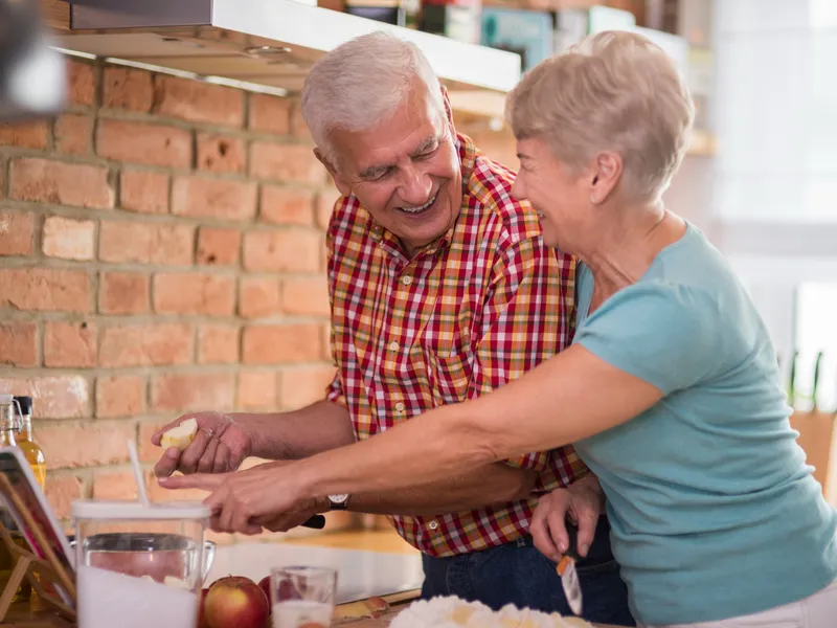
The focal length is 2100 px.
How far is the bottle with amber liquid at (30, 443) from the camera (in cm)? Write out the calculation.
Endpoints: (22, 395), (42, 489)
True size: about 10.8 cm
Size in pixels = sqrt((42 - 22)^2 + (489 - 395)^2) = 96 px
Depth = focal length * true size / size in pixels = 2100 * 10.8 / 96 = 236.2 cm
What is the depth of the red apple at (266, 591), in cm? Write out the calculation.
Endpoints: (268, 575), (269, 613)
True size: about 4.0 cm
Size in pixels = sqrt((269 - 268)^2 + (613 - 575)^2) = 38 px
Depth = focal length * true size / size in pixels = 2100 * 4.0 / 38 = 221.1 cm
